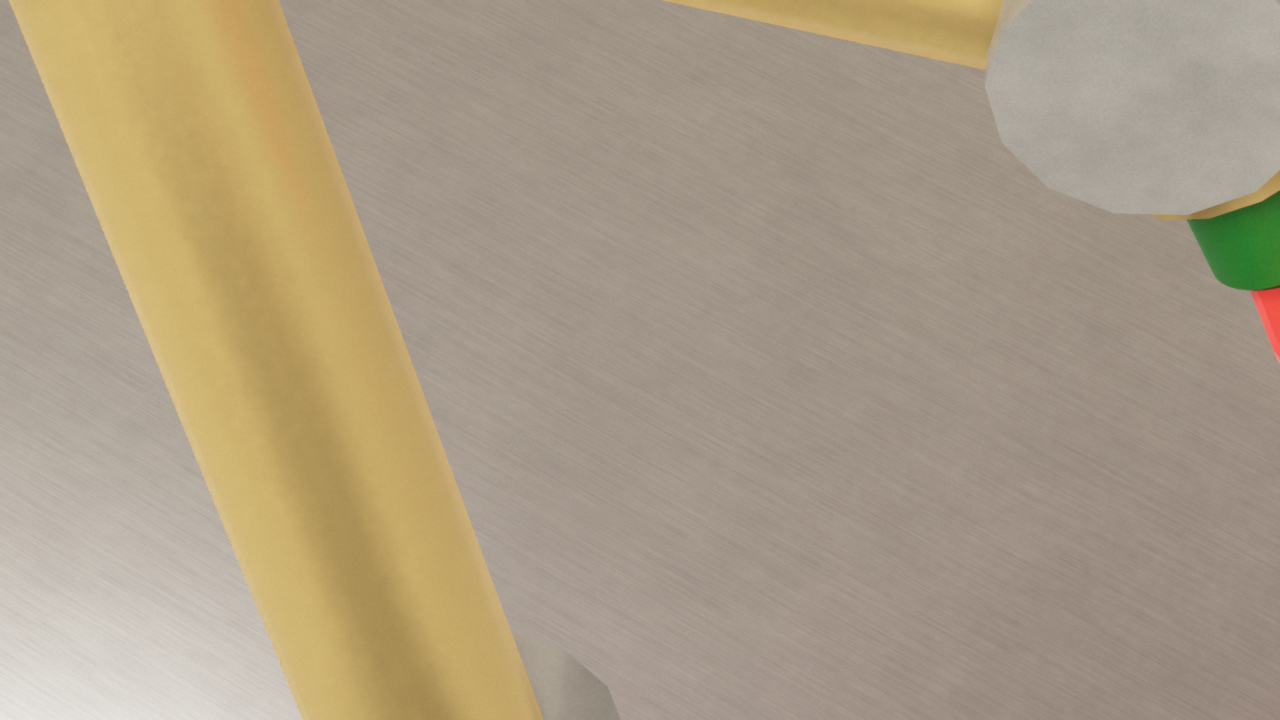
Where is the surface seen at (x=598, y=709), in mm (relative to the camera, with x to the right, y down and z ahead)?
(-16, 133, 2114)

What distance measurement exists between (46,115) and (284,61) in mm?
753

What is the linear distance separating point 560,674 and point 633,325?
38.0 centimetres

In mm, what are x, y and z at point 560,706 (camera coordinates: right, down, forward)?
(-30, 131, 2095)

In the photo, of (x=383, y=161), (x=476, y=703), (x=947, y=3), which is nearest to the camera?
(x=947, y=3)

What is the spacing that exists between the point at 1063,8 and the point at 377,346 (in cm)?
29.4

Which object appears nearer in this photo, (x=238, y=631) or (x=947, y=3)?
(x=947, y=3)

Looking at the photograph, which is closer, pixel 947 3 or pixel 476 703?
pixel 947 3

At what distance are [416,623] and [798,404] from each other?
46.6 cm

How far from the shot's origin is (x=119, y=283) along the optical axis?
2.494 m

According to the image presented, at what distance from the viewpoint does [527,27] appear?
261.9 centimetres

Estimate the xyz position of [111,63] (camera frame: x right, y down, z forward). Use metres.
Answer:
(-0.172, -0.097, 1.810)

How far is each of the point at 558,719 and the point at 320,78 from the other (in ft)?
1.919

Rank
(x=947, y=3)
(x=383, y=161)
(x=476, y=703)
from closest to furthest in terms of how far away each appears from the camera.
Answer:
(x=947, y=3)
(x=476, y=703)
(x=383, y=161)

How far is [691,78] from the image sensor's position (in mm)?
2587

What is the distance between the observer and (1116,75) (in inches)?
70.20

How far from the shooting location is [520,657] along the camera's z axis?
6.901 feet

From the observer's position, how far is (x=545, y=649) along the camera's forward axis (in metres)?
2.112

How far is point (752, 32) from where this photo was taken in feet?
8.564

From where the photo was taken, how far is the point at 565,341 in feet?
8.051

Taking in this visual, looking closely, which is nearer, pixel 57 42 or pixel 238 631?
pixel 57 42

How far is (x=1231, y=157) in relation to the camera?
5.912ft

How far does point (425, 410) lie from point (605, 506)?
41.3 cm
